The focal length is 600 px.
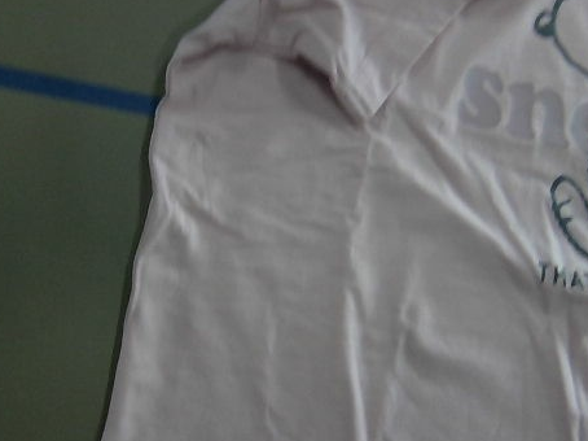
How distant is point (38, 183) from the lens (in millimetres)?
256

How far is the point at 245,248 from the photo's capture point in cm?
27.5

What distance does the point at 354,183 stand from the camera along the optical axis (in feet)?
0.97

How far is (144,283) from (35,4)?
13.3 cm

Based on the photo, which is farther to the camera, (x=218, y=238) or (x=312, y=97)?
(x=312, y=97)

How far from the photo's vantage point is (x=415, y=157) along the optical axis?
12.06 inches

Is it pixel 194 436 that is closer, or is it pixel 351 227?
pixel 194 436

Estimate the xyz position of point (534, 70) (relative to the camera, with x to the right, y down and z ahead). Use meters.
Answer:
(0.130, -0.081, 0.336)

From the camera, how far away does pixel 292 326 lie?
0.908 feet

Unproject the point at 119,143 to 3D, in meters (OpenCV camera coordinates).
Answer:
(-0.078, -0.034, 0.269)

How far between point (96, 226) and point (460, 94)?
195 millimetres

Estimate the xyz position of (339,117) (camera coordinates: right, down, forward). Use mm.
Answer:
(22, -50, 297)

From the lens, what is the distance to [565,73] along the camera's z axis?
342 mm

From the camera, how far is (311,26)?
0.988 feet

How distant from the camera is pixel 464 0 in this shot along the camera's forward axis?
32.9cm

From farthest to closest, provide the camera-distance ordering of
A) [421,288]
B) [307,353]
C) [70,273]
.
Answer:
1. [421,288]
2. [307,353]
3. [70,273]

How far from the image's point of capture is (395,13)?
12.43 inches

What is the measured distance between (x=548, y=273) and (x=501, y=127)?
8.0cm

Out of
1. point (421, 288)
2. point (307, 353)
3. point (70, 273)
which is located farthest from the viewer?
point (421, 288)

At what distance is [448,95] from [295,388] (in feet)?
0.55

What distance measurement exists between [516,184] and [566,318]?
0.07 meters

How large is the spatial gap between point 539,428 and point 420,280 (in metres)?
0.10
